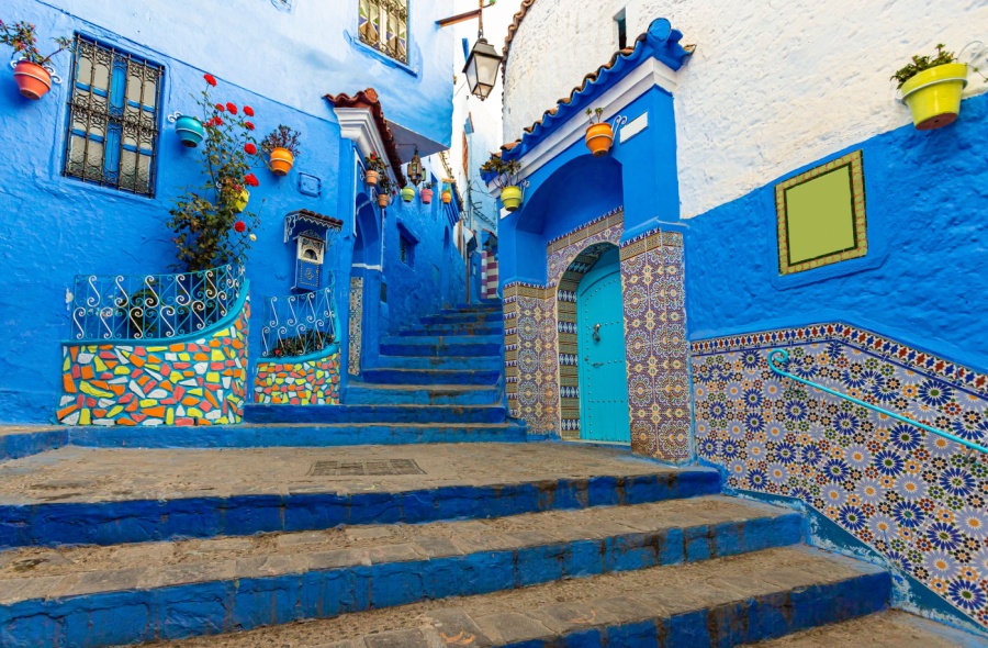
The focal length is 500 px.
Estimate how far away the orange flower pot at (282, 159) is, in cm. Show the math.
Edges: (281, 146), (281, 176)
Actual size: about 34.8 cm
Size in the image = 176 - 146 = 30 px
Depth = focal length * actual size / size in the image = 500 * 34.8 / 30 = 580.0 cm
